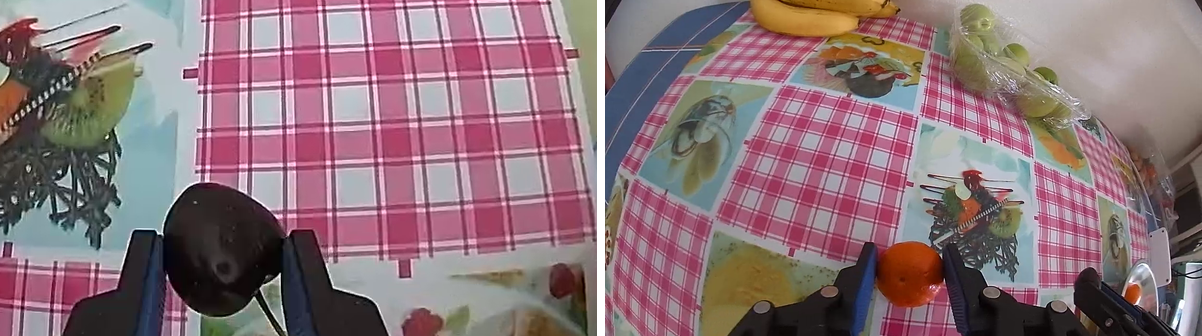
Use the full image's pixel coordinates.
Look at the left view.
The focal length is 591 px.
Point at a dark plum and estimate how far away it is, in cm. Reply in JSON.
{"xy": [219, 262], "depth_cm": 11.6}
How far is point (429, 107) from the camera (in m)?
0.174
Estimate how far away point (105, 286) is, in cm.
17.0
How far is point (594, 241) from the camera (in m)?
0.146
